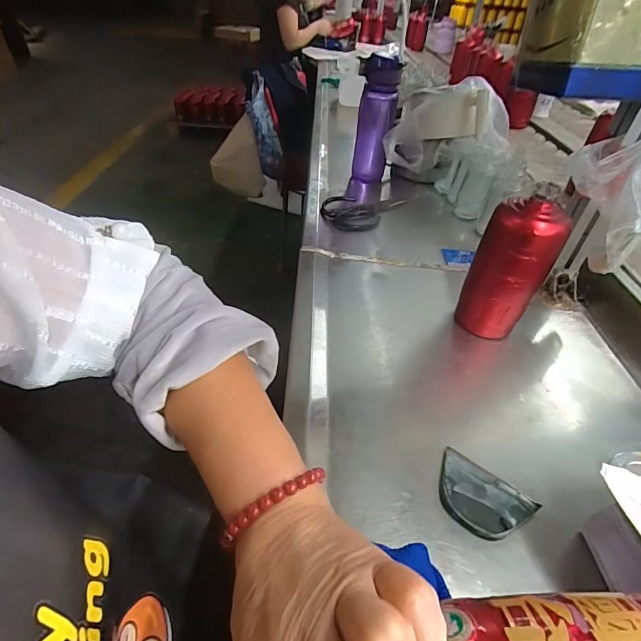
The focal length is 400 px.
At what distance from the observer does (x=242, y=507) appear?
0.721 ft

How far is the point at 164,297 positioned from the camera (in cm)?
28.2

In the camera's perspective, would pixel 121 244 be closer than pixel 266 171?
Yes

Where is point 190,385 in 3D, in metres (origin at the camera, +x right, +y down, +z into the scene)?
(-0.083, 0.042, 0.255)

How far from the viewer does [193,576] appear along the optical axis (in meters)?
0.391

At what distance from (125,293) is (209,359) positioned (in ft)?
0.227

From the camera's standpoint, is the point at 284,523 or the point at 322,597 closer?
the point at 322,597

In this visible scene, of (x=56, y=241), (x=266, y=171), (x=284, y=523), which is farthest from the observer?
(x=266, y=171)

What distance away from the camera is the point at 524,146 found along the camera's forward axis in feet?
4.078

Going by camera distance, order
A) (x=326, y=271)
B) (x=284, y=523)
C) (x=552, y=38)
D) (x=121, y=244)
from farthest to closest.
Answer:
(x=326, y=271), (x=552, y=38), (x=121, y=244), (x=284, y=523)

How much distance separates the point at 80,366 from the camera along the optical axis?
0.863 feet

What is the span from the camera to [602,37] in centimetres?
39.1

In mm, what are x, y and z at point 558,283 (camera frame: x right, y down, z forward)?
(352, -55, 591)

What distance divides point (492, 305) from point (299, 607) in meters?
0.419

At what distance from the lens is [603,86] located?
0.423 m

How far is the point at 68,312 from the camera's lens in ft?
0.774

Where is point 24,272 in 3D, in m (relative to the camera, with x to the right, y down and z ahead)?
(-0.149, -0.024, 0.202)

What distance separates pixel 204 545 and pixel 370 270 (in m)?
0.413

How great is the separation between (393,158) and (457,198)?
16.3cm

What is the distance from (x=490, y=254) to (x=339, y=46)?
2235mm

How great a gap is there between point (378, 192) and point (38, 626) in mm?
850

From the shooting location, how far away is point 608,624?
169 millimetres

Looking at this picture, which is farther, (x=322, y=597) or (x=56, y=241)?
(x=56, y=241)
